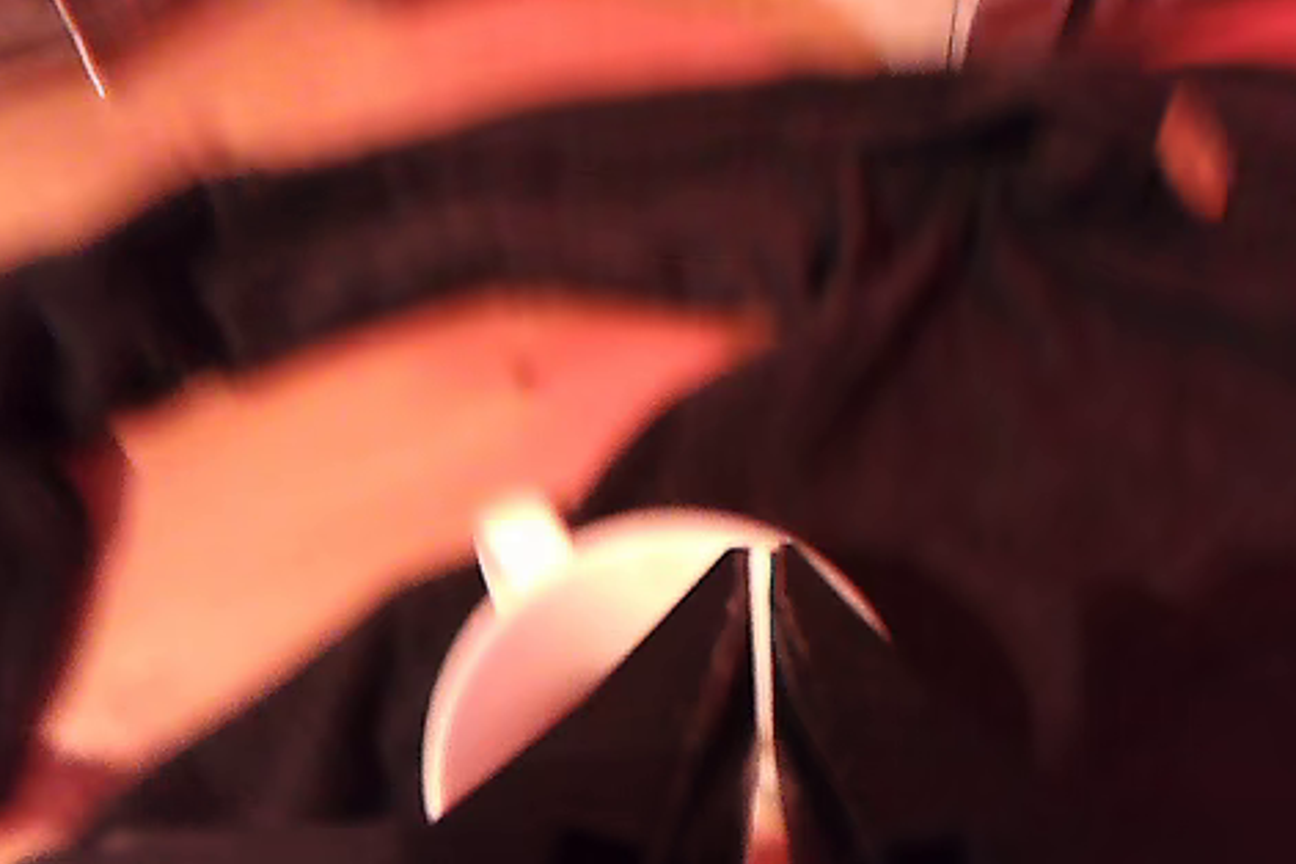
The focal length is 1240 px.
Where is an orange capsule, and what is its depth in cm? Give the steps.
Position in the image: (1190, 144)
Endpoints: (1177, 83), (1208, 220)
Span in the image = sqrt((1208 - 1177)^2 + (220 - 83)^2) = 140 px
Real span ≈ 4.0 cm
Depth = focal length * real span / span in the image = 1240 * 4.0 / 140 = 35.4 cm
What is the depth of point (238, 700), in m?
0.290
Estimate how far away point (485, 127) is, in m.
0.385
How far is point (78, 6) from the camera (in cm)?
40.6
